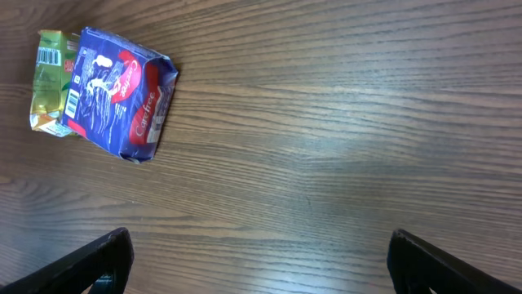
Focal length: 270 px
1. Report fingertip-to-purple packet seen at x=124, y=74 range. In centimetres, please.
26.7
